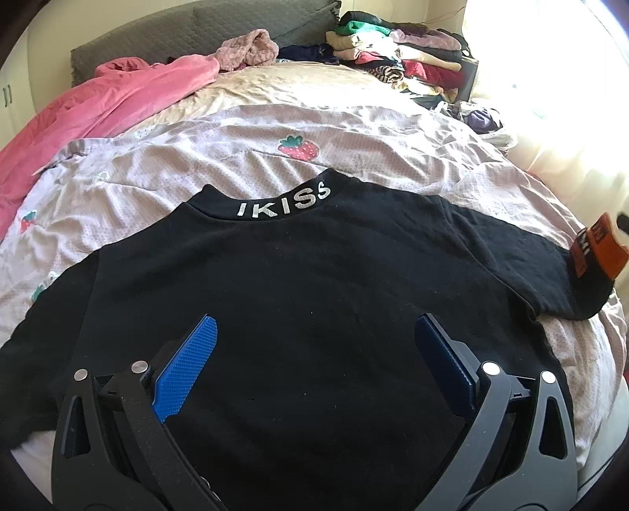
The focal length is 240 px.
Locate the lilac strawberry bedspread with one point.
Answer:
(354, 130)

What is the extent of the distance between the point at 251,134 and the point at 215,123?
95mm

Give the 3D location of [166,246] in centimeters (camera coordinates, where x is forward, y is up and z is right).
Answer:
(18.1, 0.4, -12.7)

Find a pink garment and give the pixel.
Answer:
[98,105]

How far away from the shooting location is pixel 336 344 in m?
0.15

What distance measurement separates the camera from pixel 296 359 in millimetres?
140

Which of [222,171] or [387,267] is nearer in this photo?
[387,267]

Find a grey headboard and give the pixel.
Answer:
(157, 31)

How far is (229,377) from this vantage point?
0.418ft

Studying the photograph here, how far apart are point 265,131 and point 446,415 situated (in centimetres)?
39.4

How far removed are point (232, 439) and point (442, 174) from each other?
0.37 meters

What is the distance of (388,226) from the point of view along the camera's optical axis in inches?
8.56

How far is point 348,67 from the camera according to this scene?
117.4cm

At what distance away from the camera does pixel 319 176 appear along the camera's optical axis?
240 mm

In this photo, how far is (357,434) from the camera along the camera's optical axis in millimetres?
107

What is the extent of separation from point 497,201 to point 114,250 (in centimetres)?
48.2

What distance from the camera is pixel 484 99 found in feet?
3.53

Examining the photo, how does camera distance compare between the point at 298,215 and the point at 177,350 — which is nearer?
the point at 177,350

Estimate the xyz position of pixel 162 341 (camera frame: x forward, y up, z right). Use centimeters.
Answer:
(13.5, -6.2, -10.4)

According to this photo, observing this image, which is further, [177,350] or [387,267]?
[387,267]

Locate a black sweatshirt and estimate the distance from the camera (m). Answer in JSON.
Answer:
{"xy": [314, 295], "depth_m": 0.169}
